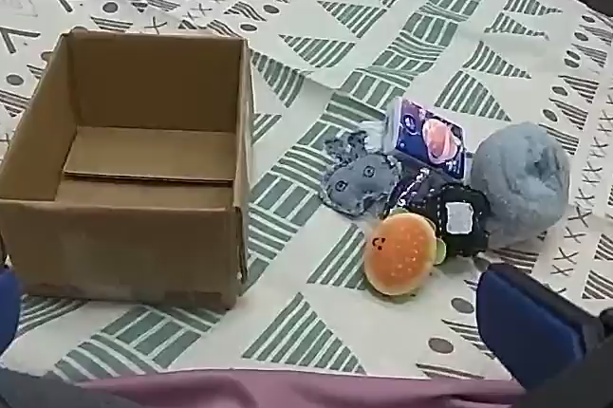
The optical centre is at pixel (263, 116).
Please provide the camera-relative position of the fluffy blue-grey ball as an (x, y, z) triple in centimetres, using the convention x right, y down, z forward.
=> (20.3, 5.6, 49.4)
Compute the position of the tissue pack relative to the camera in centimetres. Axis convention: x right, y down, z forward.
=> (14.1, 3.0, 55.3)
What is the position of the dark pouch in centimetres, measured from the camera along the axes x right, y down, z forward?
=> (14.9, 8.5, 48.7)
